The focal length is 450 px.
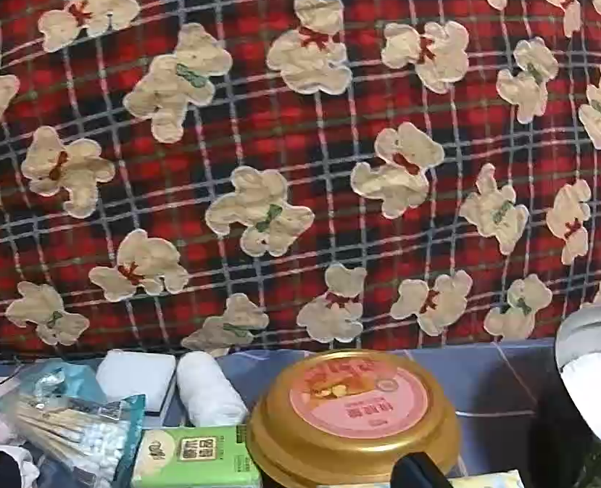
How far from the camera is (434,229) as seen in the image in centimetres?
36.0

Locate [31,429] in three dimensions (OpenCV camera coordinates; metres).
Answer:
(-0.164, 0.112, 0.220)

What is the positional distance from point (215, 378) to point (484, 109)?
0.975 ft

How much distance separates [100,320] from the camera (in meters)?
0.346

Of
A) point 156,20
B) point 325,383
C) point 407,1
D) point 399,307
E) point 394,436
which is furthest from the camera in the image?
point 399,307

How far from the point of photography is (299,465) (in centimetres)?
19.5

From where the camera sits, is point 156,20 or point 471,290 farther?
point 471,290

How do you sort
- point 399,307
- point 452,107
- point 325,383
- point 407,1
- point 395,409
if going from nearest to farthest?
1. point 395,409
2. point 325,383
3. point 407,1
4. point 452,107
5. point 399,307

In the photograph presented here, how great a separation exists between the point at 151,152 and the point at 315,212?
12.9cm

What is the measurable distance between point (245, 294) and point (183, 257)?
58mm

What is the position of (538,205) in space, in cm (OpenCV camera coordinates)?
(22.0, -4.4, 36.8)

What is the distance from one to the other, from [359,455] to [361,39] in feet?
0.889

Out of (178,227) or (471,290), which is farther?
(471,290)

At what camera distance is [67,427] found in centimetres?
21.9

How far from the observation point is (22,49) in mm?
264

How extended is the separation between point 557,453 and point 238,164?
0.277 meters

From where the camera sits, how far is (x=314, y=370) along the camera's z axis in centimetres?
25.6

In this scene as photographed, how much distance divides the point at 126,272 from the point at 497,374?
1.035 ft

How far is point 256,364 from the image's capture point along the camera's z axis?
1.170 feet

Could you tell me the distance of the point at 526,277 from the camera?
1.272ft

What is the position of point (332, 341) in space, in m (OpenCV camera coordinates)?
(0.029, 0.085, 0.386)

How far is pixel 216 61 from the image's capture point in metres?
0.291

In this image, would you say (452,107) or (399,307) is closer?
(452,107)
